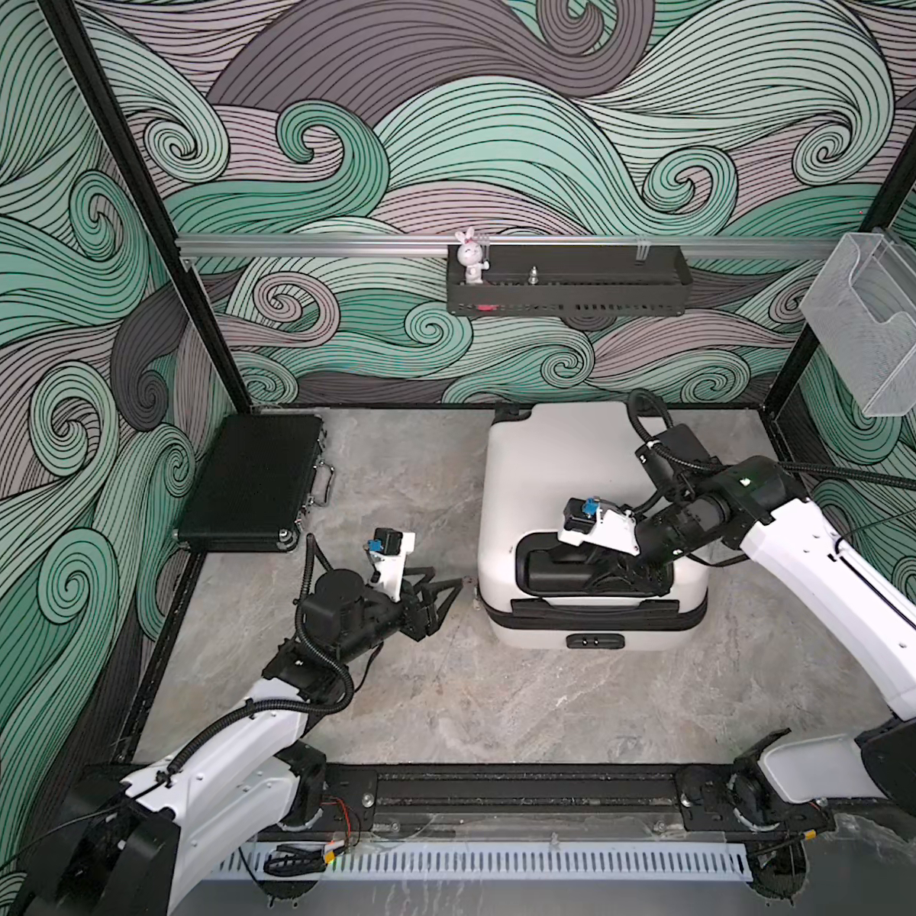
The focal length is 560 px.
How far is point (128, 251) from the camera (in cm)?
88.4
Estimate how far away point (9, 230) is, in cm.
66.2
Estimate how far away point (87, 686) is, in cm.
78.5
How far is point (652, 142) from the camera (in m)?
0.857
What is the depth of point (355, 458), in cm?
114.8
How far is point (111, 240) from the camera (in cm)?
83.7
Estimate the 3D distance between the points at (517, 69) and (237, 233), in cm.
53.8
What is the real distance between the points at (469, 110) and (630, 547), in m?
0.675
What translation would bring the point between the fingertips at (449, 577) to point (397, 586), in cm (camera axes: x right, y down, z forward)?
-6.3, -0.8, -8.8
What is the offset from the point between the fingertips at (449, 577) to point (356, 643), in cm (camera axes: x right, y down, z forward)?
-10.8, 5.3, -12.5
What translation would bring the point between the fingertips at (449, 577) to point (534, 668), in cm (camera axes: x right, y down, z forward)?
12.9, 15.7, 6.1
